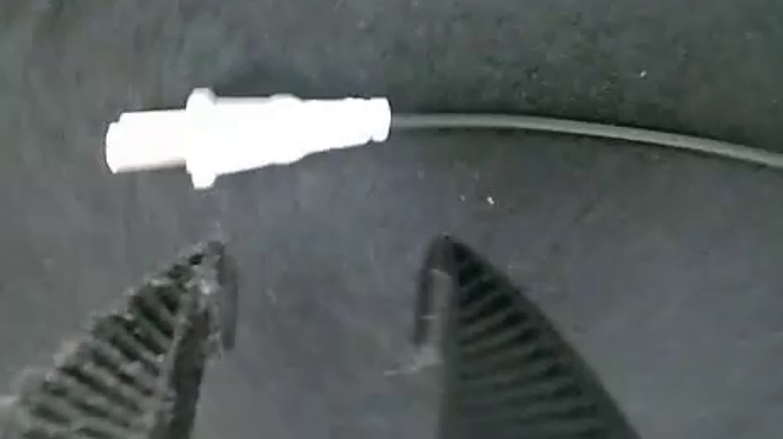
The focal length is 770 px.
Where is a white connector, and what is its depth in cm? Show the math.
Location: (222, 135)
Endpoints: (107, 163), (356, 98)
Size in the image = √((356 - 107)² + (163 - 98)²) = 257 px
Physical size ≈ 5.4 cm
Depth = focal length · physical size / size in the image = 770 · 5.4 / 257 = 16.2 cm
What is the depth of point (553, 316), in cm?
18.0
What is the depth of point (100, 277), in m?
0.178
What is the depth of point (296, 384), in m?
0.192
